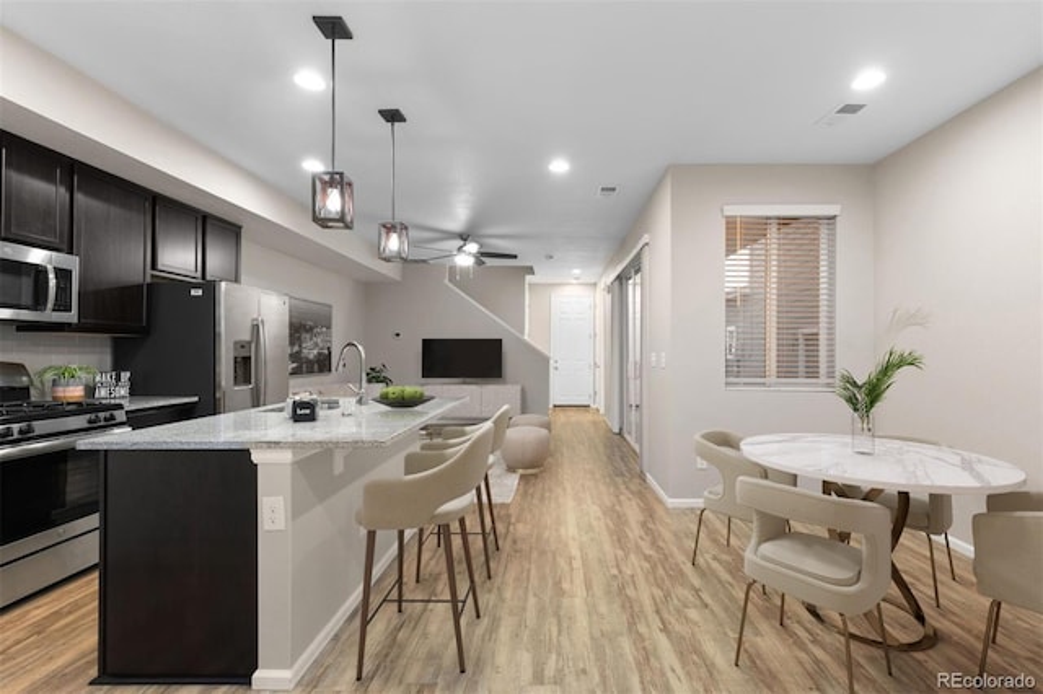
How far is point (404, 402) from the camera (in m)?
3.033
